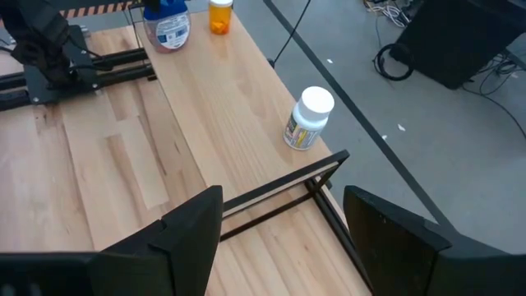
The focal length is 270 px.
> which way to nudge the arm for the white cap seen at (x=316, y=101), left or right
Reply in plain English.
To center on the white cap seen at (x=316, y=101), the arm must translate right.
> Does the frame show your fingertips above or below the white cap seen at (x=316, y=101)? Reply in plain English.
In the frame, the fingertips are below the white cap seen at (x=316, y=101).
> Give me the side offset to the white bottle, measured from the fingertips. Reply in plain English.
Lining my fingers up with the white bottle takes a sideways move of 52 millimetres to the right.
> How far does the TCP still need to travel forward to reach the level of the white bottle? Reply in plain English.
Along the gripper's pointing direction, the white bottle lies ahead of the fingertips by 247 millimetres.
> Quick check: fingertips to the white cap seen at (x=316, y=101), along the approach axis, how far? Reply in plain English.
The approach-axis offset between the TCP and the white cap seen at (x=316, y=101) is 249 millimetres.
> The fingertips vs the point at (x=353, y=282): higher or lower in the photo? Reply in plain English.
The fingertips are higher in the photo.
